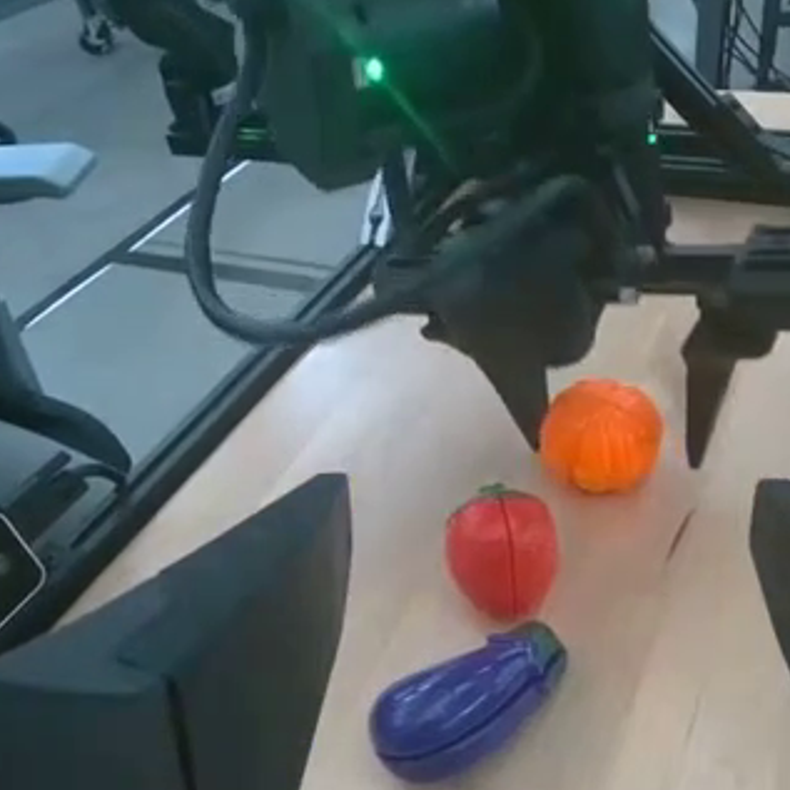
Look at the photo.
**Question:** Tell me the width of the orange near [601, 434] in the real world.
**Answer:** 5.1 cm

